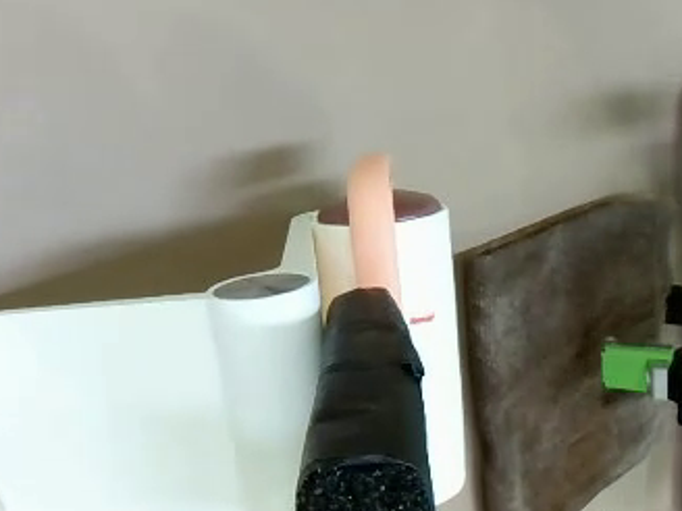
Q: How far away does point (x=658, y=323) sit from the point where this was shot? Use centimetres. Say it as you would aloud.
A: forty-two centimetres
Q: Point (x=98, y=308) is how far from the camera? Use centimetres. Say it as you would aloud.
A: nineteen centimetres
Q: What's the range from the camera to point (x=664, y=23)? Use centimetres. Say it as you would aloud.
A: forty-three centimetres
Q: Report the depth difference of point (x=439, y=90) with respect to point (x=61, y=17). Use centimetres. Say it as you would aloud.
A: ten centimetres
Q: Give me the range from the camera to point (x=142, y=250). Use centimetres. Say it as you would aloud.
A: twenty-three centimetres
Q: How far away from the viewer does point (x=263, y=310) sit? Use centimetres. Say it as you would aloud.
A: sixteen centimetres
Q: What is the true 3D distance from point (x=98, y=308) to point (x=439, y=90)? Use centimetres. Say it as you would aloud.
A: eighteen centimetres
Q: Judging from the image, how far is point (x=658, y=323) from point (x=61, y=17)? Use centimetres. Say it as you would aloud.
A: thirty-six centimetres
